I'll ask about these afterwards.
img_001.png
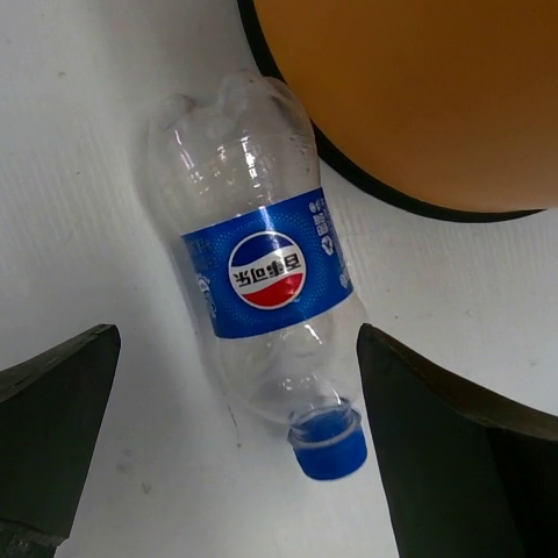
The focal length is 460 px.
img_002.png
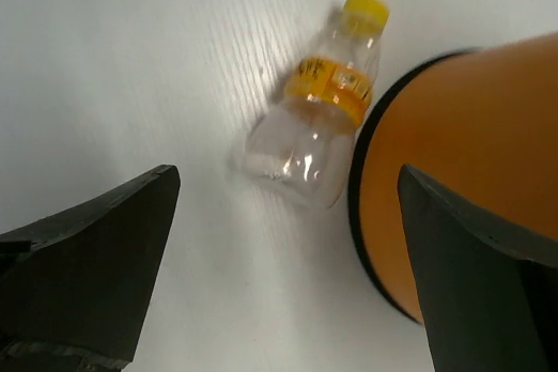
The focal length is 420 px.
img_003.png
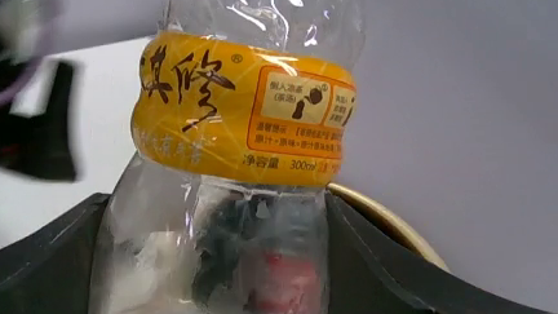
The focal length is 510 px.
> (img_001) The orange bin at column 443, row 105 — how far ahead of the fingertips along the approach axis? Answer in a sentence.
The remaining forward travel before the fingers are even with the orange bin at column 443, row 105 is 3.5 centimeters.
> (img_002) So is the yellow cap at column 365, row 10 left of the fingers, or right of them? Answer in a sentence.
The yellow cap at column 365, row 10 lies to the gripper's right.
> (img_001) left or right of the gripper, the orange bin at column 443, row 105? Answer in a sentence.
With respect to the fingers, the orange bin at column 443, row 105 is located on the right.
